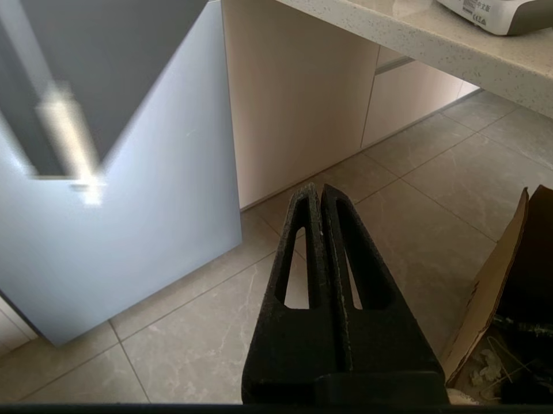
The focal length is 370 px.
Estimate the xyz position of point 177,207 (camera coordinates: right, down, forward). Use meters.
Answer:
(-0.255, 0.001, 0.988)

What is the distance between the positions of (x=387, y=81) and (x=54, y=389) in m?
1.405

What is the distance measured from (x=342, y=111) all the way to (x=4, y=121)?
97.7 cm

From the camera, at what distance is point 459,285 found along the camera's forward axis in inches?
46.03

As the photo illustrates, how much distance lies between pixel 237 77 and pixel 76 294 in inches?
26.75

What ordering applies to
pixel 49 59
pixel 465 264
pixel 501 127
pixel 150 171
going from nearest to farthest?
pixel 49 59 < pixel 150 171 < pixel 465 264 < pixel 501 127

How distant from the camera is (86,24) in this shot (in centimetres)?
63.5

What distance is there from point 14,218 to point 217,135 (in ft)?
1.497

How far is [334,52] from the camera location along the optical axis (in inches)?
44.38

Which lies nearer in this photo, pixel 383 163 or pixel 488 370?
pixel 488 370

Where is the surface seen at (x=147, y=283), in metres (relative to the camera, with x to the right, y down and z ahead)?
(-0.367, 0.219, 1.090)

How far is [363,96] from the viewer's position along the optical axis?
133.5 cm

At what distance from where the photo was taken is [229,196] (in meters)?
1.089

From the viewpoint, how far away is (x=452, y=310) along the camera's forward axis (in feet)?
3.637

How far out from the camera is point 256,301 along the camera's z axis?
1.127 m

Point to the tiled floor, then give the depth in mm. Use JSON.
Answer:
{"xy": [424, 190], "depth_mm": 1461}

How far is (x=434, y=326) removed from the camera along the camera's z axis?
107.4 centimetres

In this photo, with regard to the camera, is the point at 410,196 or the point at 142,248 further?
the point at 410,196
